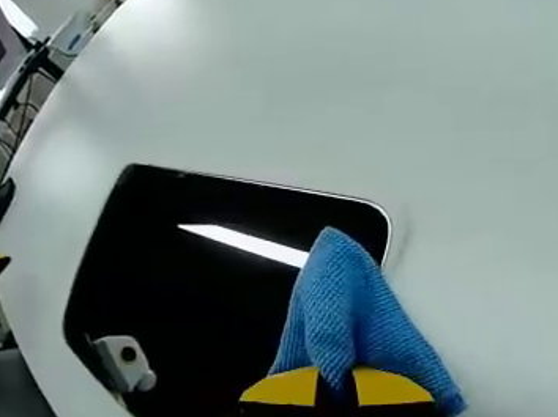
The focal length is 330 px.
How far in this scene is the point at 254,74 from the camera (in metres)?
0.232

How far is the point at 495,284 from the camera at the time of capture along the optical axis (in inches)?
4.33

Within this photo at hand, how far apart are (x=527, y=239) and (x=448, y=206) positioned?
0.039 metres

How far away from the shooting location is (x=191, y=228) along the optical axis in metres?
0.190

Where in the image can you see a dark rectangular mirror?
(189, 295)

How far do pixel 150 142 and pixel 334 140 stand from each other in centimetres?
16.0

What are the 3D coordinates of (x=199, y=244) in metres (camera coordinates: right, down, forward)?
(-0.045, 0.020, 0.182)

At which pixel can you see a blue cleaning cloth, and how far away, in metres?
(347, 318), 0.100 metres

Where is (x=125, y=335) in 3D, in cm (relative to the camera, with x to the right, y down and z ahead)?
(-9.9, 7.9, 18.3)

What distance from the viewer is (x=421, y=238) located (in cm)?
13.2

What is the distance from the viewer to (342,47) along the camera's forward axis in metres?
0.204

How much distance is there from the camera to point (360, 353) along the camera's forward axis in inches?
3.88

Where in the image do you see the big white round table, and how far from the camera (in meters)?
(552, 106), 0.124 meters

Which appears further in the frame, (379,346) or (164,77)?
(164,77)

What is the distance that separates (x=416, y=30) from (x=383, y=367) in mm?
202

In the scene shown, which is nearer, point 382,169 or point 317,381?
point 317,381

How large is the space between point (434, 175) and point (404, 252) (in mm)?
40

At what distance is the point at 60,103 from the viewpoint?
51.6 cm

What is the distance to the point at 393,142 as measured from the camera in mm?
158

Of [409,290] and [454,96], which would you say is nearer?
[409,290]
